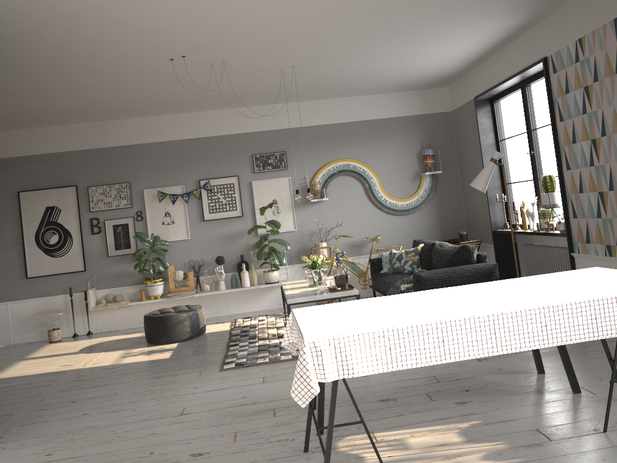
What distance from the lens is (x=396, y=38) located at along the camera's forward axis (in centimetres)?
544

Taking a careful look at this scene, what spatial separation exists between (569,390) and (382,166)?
199 inches

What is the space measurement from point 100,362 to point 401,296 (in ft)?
13.4

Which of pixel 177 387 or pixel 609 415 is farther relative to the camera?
pixel 177 387

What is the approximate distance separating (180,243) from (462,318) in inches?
239

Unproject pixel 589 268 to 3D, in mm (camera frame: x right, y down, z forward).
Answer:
(1677, 222, 3234)

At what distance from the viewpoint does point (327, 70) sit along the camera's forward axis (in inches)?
251

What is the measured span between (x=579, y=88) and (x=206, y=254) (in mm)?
5251

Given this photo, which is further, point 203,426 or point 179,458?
point 203,426

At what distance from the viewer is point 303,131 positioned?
800 centimetres

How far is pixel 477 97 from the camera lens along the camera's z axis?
23.4ft

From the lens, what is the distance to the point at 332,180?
8050 millimetres

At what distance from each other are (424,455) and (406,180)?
5.71m

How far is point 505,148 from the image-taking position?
7.27 metres

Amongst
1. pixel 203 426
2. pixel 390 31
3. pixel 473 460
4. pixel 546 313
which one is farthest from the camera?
pixel 390 31

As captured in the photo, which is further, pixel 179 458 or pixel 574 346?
pixel 574 346

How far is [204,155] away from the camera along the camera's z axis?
787 centimetres

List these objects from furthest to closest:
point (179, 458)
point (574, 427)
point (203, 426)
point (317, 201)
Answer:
point (317, 201), point (203, 426), point (179, 458), point (574, 427)

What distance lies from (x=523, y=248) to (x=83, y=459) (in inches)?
220

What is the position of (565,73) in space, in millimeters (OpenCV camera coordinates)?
(2514, -1544, 5175)

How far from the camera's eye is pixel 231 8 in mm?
4151

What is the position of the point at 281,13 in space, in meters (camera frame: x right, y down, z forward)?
(-0.23, -1.82, 4.37)

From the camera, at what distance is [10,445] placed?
12.3 ft
